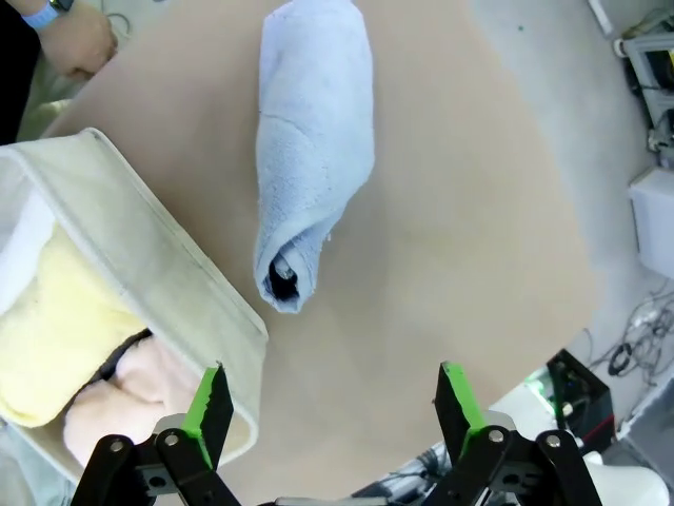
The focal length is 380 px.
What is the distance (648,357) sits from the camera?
188.0 centimetres

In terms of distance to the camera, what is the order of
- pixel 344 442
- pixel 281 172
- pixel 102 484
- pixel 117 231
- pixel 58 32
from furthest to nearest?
pixel 344 442 → pixel 58 32 → pixel 117 231 → pixel 281 172 → pixel 102 484

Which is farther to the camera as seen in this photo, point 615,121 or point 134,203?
point 615,121

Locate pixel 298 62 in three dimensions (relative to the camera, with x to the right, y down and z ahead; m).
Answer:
(-0.025, -0.128, 0.224)

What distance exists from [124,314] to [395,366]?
0.30 meters

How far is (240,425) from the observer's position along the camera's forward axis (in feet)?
0.91

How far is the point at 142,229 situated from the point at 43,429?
0.23 meters

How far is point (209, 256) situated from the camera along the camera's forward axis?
350 millimetres

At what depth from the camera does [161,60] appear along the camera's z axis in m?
0.28

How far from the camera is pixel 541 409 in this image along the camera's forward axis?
575mm

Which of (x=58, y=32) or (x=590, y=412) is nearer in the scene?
(x=58, y=32)

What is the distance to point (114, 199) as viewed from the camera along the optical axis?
0.25 meters

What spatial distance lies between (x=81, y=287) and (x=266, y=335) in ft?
0.66

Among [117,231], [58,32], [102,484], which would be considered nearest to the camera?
[102,484]

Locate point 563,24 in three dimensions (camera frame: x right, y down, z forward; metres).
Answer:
(0.950, -0.990, 1.178)

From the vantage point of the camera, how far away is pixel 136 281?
0.22m

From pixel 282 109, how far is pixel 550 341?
45.1cm

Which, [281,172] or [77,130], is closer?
[281,172]

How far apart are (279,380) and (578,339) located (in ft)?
6.06

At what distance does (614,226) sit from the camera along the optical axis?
4.928 feet

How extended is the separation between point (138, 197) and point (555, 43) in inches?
64.13

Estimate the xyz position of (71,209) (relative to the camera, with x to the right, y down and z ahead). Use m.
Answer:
(-0.161, -0.031, 0.191)

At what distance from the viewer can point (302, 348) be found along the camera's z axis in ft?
1.30
